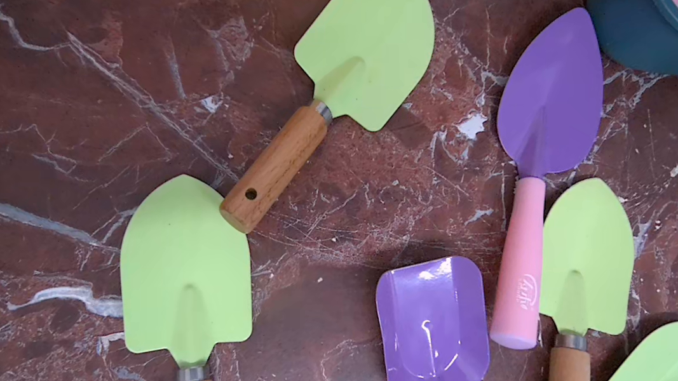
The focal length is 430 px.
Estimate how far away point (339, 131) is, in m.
0.278
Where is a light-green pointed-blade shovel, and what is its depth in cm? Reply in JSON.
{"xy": [187, 290], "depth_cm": 25.8}
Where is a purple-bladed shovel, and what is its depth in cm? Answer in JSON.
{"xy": [548, 120], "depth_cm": 29.2}
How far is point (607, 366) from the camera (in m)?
0.297
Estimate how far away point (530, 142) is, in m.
0.290
